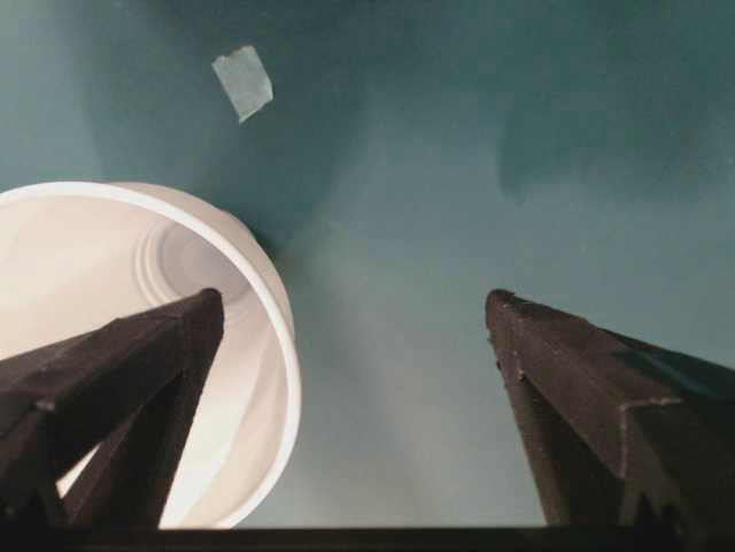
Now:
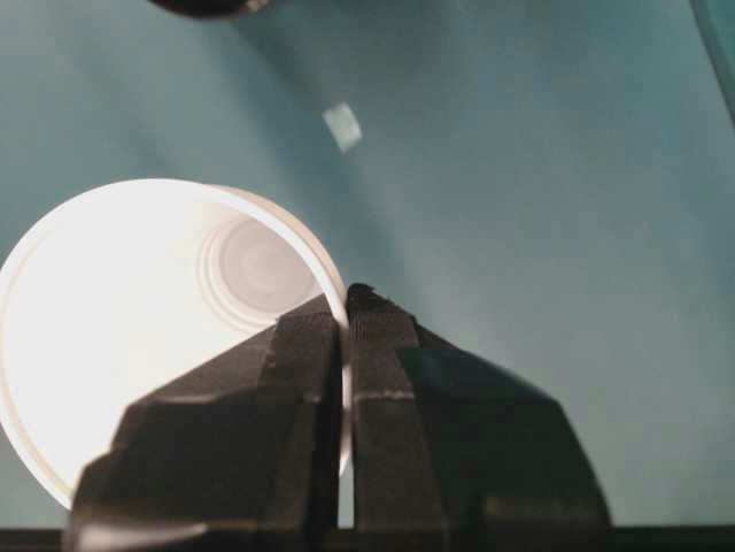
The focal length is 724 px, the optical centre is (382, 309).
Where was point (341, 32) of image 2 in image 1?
out of view
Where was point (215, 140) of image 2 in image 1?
[28, 87]
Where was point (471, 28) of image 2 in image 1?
out of view
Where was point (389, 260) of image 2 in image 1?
[323, 300]
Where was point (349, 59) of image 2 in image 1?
out of view
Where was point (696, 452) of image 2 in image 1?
out of view
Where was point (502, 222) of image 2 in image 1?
[511, 243]
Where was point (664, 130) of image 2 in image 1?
out of view
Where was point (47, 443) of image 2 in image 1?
out of view
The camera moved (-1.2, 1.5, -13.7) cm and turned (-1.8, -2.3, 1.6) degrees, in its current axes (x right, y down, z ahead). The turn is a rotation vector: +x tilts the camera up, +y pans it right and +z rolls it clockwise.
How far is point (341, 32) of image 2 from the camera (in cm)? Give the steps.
Same point in image 1: out of view, so can't triangulate
Depth ~ 30.7 cm
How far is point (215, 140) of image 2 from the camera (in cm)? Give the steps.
Same point in image 1: (28, 87)
Lens distortion: small
Without the rotation = (28, 87) rotated by (1.8, 2.3, -1.6) degrees = (54, 76)
Parallax in x = 54 - 215 = -161 px
Pixels from centre = 54 - 382 = -328 px
Depth = (focal length * move right - pixels from centre * move ahead) / parallax = (724 * (-1.2) - (-328) * (-13.7)) / (-161) = (-868.8 - 4493.6) / (-161) = -5362.4 / (-161) = 33.3 cm
